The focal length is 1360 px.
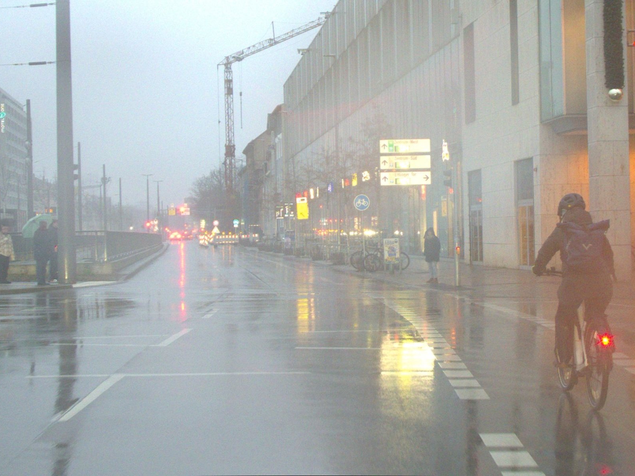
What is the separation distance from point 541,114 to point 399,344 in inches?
389

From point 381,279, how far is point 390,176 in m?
3.58

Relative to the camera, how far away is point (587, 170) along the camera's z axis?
41.6 metres

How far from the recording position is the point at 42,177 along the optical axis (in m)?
30.2

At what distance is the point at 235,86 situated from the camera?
47.0m

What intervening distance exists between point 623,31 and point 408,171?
42.6ft

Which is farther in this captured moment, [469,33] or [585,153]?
[469,33]

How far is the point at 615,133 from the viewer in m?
35.8

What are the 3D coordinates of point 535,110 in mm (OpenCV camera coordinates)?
(6940, -4050, 43388)

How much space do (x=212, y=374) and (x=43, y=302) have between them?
17.8 metres

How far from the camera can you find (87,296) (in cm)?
3041

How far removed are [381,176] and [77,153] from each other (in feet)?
47.0

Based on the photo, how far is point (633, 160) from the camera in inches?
1407

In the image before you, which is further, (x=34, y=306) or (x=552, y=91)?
(x=552, y=91)

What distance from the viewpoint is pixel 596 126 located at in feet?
130

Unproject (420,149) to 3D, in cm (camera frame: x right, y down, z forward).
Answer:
(357, -305, 4736)

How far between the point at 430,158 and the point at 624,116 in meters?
12.3

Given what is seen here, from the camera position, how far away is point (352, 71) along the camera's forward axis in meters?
47.2

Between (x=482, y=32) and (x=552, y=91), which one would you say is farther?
(x=482, y=32)

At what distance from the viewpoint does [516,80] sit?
46661 millimetres

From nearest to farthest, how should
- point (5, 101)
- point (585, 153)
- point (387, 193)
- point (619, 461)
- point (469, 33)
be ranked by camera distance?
1. point (619, 461)
2. point (5, 101)
3. point (585, 153)
4. point (469, 33)
5. point (387, 193)

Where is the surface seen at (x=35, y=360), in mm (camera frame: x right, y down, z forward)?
(-6237, 2682, 29980)

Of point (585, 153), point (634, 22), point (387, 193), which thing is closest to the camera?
point (634, 22)
